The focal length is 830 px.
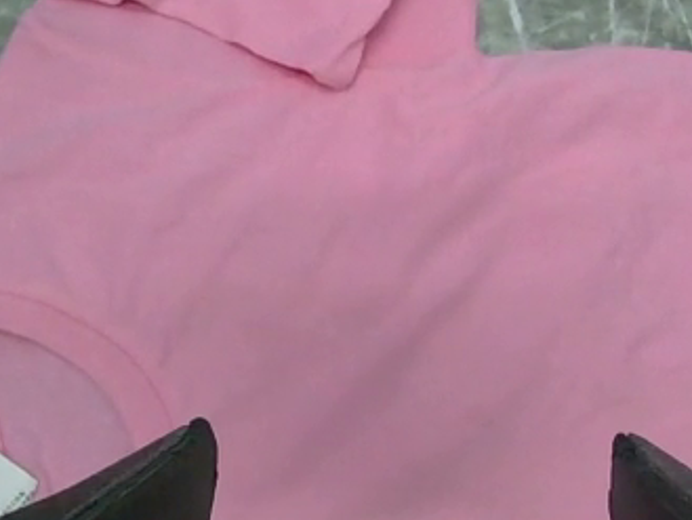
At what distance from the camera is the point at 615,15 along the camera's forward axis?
468 millimetres

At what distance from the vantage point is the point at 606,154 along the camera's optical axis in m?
0.43

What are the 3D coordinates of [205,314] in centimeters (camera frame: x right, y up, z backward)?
(-6.0, -2.4, -36.5)

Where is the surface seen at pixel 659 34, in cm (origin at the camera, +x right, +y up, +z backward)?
(18.0, 12.9, -47.0)

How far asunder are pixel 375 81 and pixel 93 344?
186mm

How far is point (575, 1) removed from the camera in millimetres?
467

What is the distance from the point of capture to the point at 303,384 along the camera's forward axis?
36.1cm

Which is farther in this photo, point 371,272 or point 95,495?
point 371,272

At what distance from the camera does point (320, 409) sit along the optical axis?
358 millimetres

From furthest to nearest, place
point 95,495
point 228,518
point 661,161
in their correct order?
1. point 661,161
2. point 228,518
3. point 95,495

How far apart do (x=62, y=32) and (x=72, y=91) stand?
0.098 feet

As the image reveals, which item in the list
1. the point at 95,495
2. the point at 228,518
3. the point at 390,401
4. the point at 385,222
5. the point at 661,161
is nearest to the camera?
the point at 95,495

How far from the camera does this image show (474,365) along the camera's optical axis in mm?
376

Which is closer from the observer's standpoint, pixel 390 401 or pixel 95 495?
pixel 95 495

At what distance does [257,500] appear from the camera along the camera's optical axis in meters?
0.34

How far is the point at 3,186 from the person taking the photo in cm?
37.2

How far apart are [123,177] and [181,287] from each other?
5.7cm

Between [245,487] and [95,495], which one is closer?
[95,495]

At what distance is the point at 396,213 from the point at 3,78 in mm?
183

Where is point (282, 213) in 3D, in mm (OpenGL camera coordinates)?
(-28, 20, -388)

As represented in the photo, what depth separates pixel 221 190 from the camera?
1.272 feet

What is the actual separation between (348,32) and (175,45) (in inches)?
3.26

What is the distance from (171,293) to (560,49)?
0.25m
